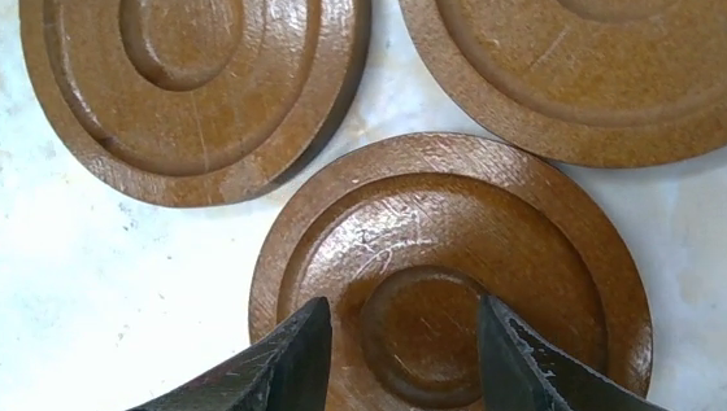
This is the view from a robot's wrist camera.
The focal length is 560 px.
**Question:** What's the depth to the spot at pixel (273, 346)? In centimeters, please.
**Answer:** Around 10.7 centimeters.

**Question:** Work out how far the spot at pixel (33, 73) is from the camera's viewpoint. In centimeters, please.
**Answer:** Around 18.5 centimeters.

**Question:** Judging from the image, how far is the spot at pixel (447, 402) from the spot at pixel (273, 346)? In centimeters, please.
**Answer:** Around 6.4 centimeters.

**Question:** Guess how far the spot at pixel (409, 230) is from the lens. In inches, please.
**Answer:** Around 5.9 inches.

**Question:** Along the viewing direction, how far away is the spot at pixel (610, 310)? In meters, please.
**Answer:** Around 0.134 meters.

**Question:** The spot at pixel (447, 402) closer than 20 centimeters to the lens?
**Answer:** Yes.

